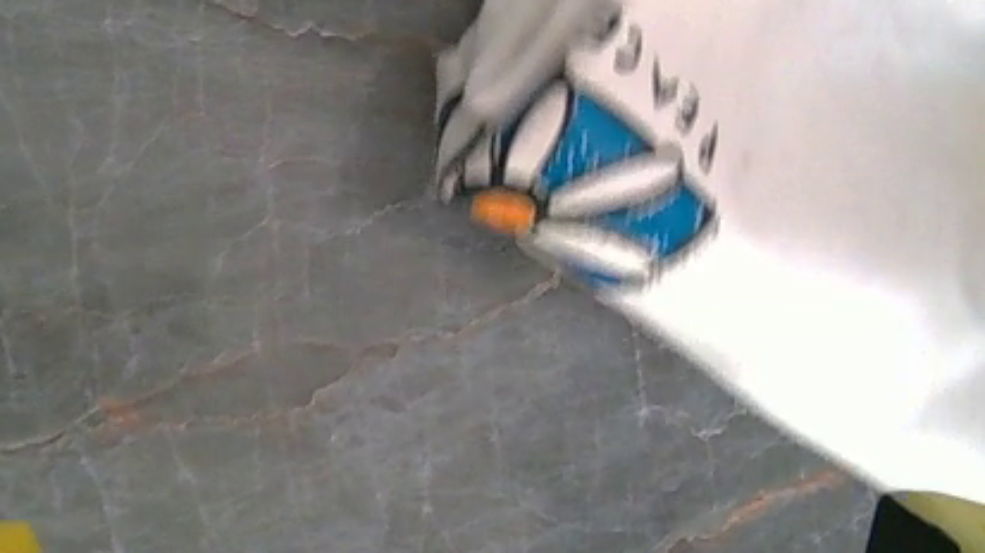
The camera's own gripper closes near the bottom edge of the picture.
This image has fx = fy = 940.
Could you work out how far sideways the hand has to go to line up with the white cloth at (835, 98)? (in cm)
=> Right 10.8 cm.
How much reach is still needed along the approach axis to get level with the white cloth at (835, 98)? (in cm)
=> Approx. 18.2 cm.
